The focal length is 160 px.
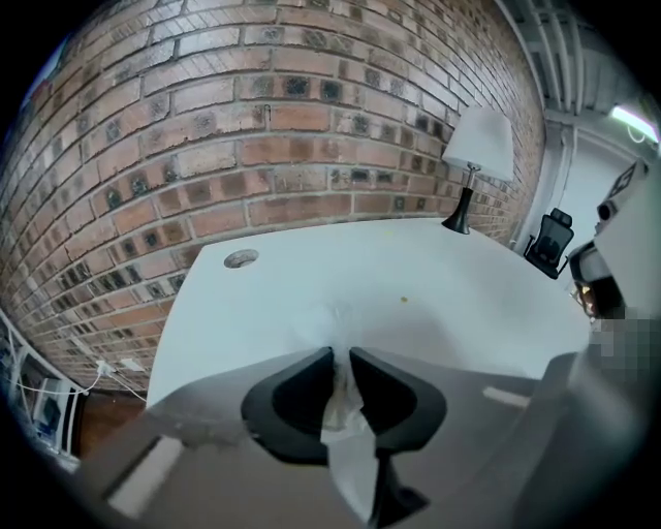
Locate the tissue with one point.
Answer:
[348,449]

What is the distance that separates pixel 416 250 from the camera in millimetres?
282

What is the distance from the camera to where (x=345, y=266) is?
228 millimetres

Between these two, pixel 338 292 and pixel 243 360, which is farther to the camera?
pixel 338 292

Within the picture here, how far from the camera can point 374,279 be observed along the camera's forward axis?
205 millimetres

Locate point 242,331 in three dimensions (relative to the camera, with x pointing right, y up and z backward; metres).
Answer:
(-0.091, -0.059, -0.133)

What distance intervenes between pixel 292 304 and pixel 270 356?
0.06 m

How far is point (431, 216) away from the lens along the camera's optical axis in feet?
1.65

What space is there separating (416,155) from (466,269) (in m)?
0.34

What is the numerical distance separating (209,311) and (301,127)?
0.34 m

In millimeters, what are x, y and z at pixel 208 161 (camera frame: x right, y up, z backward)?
(-227, 193, -197)

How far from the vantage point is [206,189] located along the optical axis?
0.22 meters

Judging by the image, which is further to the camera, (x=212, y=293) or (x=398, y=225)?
(x=398, y=225)

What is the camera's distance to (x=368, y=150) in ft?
0.98

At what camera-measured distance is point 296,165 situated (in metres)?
0.27

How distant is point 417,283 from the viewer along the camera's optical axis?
202 millimetres

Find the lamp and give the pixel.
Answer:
(477, 154)

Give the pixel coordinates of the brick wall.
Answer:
(258,124)

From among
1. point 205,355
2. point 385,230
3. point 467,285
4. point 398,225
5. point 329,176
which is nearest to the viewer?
point 205,355

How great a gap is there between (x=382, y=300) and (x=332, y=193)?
0.875 ft
